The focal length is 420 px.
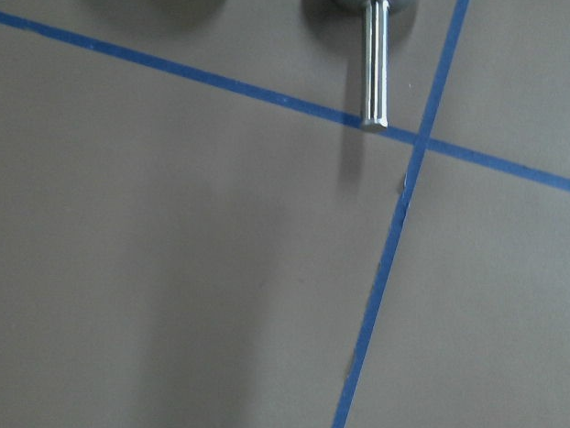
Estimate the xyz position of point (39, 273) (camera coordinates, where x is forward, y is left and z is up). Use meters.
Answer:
(0.352, 0.204, -0.050)

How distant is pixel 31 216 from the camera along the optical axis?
354 mm

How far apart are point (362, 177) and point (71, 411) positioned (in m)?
0.31

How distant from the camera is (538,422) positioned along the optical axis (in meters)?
0.34

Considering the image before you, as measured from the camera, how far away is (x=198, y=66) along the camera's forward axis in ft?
1.17

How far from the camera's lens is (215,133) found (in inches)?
13.97

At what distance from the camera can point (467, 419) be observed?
1.127ft

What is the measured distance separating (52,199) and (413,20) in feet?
1.11

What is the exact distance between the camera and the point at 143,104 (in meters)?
0.36

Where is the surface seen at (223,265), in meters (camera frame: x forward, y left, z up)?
(0.351, 0.051, -0.043)

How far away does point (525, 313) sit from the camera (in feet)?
1.14

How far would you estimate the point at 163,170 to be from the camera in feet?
1.16

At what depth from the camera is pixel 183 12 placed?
0.36m

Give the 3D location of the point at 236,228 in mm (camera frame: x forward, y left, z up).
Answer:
(352, 40, -12)

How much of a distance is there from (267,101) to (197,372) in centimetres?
23.2

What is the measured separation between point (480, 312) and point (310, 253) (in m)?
0.15

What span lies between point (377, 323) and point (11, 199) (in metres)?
0.32

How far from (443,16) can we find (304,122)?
147 mm
